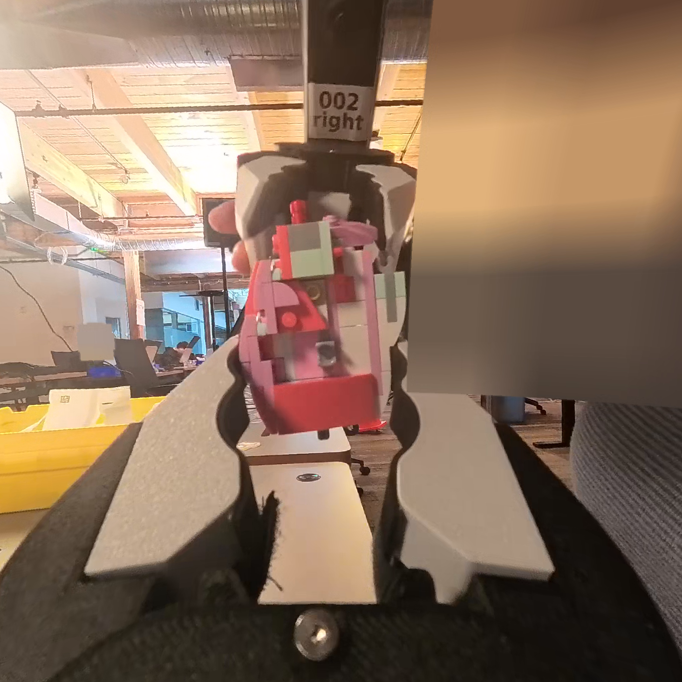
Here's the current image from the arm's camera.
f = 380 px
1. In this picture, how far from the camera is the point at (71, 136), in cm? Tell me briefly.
The point at (71, 136) sits 433.5 centimeters from the camera.
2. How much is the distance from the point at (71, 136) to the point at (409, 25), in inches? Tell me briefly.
The point at (71, 136) and the point at (409, 25) sit about 156.7 inches from each other.
